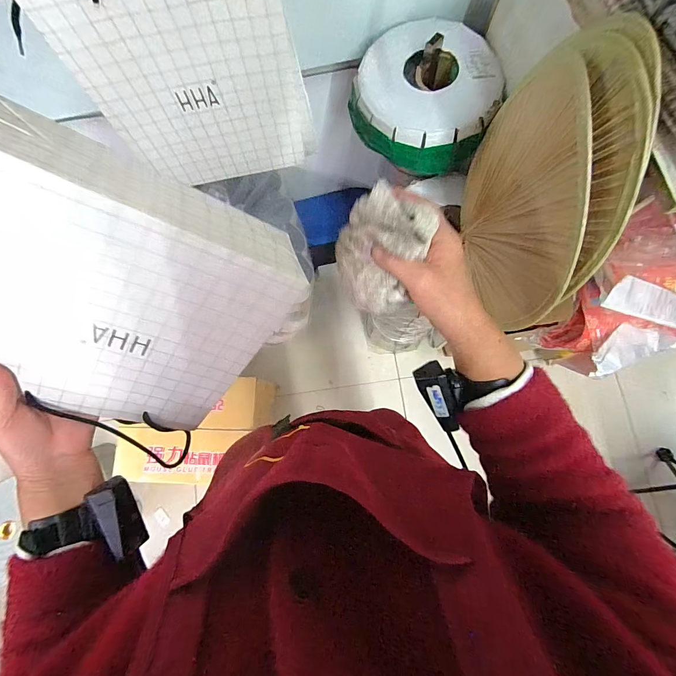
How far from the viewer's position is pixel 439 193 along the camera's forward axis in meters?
0.650

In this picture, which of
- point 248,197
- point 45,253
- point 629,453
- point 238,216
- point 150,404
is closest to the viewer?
point 45,253

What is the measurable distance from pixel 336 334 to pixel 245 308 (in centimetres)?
101.5

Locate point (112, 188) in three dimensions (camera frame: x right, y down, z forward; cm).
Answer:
(-13.4, -8.9, 20.3)

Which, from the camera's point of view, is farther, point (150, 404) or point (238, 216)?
point (150, 404)

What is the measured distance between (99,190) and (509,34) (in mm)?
713

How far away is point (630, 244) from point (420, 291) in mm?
409

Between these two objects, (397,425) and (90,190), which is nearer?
(90,190)

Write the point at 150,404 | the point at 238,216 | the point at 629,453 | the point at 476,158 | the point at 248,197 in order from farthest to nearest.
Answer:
the point at 629,453 > the point at 248,197 > the point at 476,158 > the point at 150,404 > the point at 238,216

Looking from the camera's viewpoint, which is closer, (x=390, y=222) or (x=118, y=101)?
(x=390, y=222)

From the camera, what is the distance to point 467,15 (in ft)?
2.170

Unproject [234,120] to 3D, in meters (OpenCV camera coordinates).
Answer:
(-0.132, -0.276, 0.437)

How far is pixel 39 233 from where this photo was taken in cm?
20.5

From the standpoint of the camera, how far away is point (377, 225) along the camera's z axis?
30.6 cm

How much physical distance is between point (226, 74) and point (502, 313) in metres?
0.481

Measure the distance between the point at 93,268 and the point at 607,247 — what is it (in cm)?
48.8

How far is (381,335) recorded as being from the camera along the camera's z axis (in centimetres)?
118.0

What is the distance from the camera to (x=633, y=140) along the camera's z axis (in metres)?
0.331

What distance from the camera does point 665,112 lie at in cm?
37.1

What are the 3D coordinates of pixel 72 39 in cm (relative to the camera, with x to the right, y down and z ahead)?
(-24.8, -27.9, 31.9)

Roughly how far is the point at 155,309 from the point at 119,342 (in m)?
0.055

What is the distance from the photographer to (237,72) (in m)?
0.380

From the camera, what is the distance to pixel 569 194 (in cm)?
35.5
